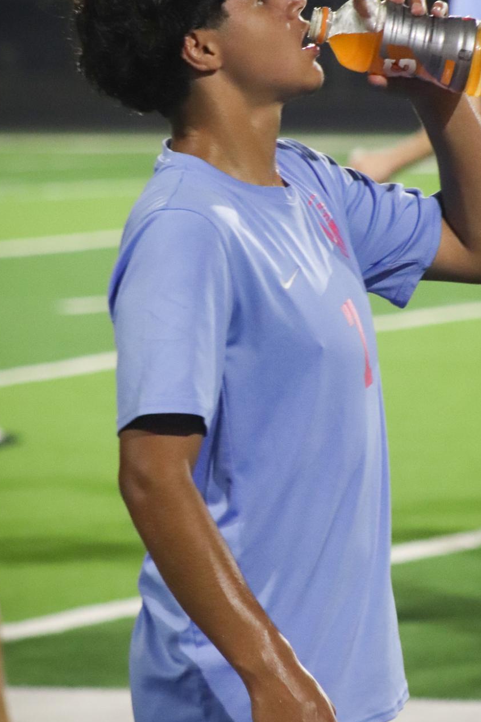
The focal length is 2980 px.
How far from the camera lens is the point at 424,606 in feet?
34.5

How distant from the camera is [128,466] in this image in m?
3.96

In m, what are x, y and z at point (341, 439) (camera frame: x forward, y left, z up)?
(4.26, -0.14, -0.11)

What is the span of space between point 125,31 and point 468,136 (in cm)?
79

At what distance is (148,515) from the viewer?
3.92 m

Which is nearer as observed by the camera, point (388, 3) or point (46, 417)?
point (388, 3)

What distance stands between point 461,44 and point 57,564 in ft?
24.3

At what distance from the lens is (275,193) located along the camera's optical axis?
442 cm

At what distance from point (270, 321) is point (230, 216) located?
0.52 feet

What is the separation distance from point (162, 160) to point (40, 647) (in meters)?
5.66

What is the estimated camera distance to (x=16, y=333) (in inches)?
828

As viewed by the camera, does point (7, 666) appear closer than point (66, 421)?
Yes

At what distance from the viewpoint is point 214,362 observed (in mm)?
3968

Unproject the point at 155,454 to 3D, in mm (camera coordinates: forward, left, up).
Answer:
(3917, 111, -123)

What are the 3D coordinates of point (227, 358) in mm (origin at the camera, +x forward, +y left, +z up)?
(4128, 18, 3)

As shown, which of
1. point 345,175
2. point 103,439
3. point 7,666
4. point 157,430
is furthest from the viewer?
point 103,439

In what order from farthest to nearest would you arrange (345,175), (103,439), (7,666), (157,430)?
(103,439), (7,666), (345,175), (157,430)

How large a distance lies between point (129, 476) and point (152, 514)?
0.08 m

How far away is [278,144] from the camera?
4926 mm

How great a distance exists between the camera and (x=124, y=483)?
13.0 ft

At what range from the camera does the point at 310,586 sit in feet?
13.9

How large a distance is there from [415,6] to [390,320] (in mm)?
17811

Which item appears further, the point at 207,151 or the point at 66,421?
the point at 66,421
